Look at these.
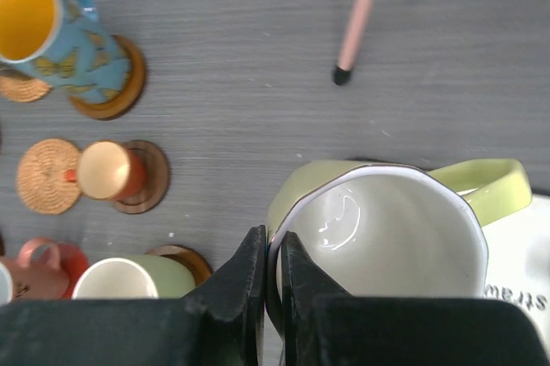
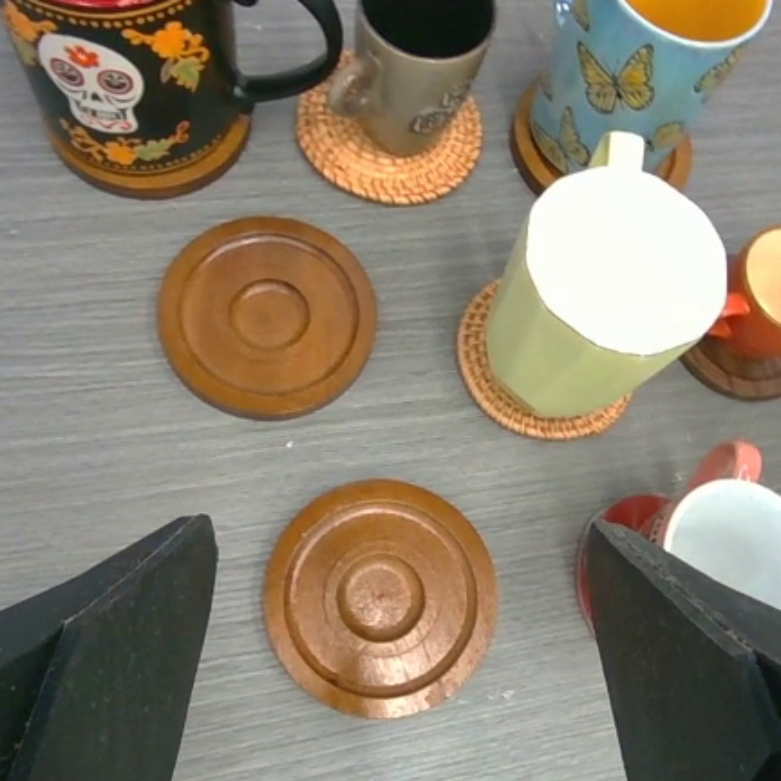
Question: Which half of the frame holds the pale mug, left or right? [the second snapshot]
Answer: right

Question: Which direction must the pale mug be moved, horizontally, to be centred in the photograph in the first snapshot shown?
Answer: right

